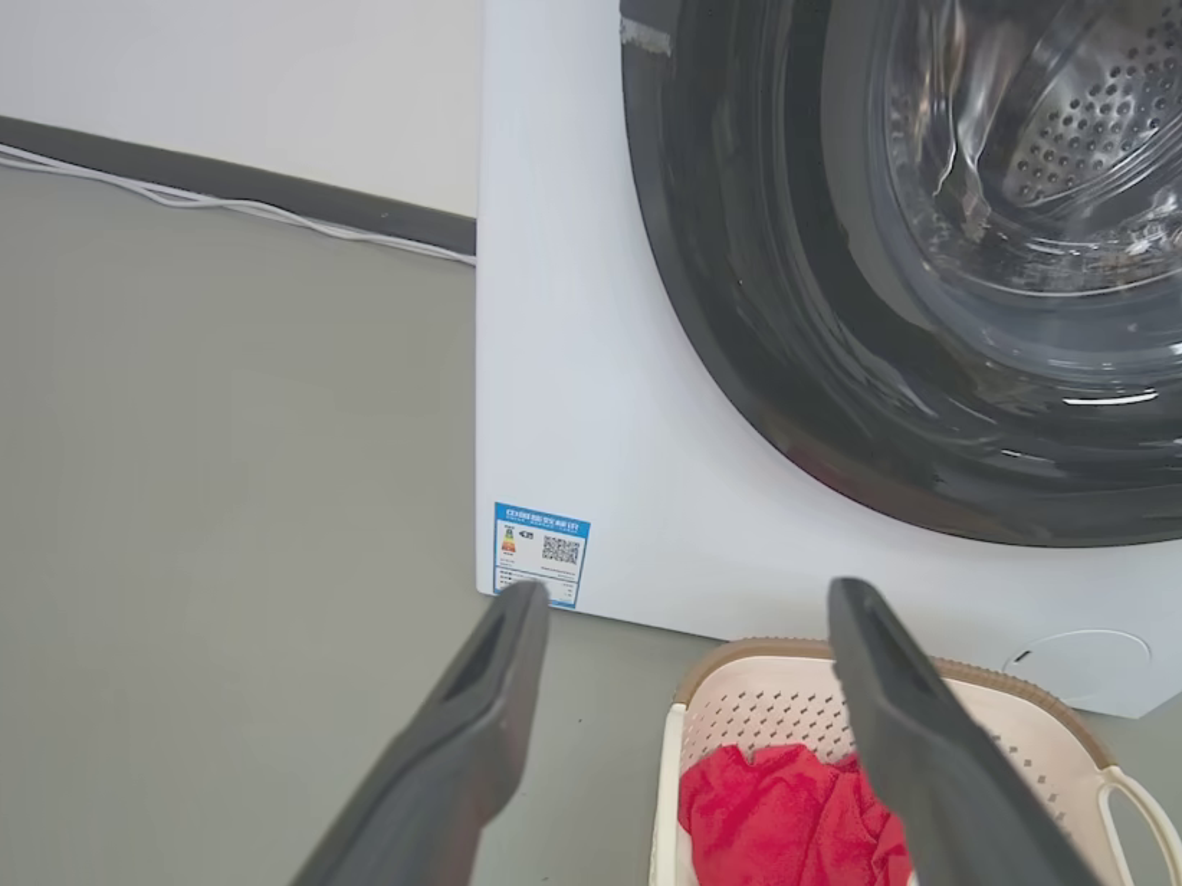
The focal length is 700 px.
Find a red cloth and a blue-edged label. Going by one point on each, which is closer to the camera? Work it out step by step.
Red cloth: pixel (788, 821), depth ≈ 45.4 cm
Blue-edged label: pixel (538, 551), depth ≈ 52.0 cm
Comparison: 45.4 < 52.0
Answer: red cloth
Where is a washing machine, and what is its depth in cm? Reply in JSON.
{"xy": [1030, 307], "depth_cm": 37.1}
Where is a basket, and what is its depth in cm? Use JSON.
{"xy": [762, 692], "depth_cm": 45.7}
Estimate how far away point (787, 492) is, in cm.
44.9
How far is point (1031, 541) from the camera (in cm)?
42.4
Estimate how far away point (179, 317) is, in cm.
70.5
